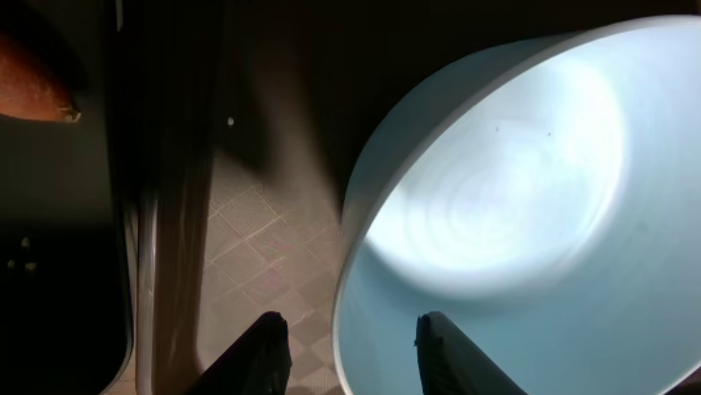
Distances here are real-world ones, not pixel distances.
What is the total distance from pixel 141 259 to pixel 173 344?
0.032 meters

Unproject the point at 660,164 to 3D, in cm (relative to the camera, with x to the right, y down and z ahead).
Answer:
(9.1, -1.0, 12.4)

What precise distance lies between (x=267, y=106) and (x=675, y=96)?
10.2 centimetres

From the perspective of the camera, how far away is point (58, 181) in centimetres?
10.7

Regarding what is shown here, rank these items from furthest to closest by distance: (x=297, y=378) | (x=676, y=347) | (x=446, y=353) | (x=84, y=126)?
(x=297, y=378) → (x=676, y=347) → (x=84, y=126) → (x=446, y=353)

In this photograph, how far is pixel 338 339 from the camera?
0.283ft

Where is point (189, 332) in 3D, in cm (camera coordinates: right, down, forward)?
(-5.1, 4.3, 13.6)

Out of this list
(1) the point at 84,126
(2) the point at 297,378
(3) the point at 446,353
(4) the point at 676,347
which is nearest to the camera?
(3) the point at 446,353

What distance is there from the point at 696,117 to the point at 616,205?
0.145 feet

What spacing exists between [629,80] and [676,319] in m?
0.073

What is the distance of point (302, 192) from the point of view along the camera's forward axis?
0.406 feet

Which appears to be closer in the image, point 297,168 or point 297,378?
point 297,168

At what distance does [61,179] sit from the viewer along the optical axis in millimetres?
107

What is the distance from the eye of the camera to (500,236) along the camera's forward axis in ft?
0.480

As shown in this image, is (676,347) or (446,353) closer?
(446,353)

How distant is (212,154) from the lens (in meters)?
0.112

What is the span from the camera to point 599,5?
0.116 m

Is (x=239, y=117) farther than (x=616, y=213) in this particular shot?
No

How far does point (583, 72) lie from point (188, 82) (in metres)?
0.105

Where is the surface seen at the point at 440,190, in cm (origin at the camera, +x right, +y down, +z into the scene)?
(2.8, -0.2, 13.3)

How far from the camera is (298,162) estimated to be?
11.9cm

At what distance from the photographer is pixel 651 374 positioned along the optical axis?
128 mm

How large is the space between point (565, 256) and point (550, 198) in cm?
2.5
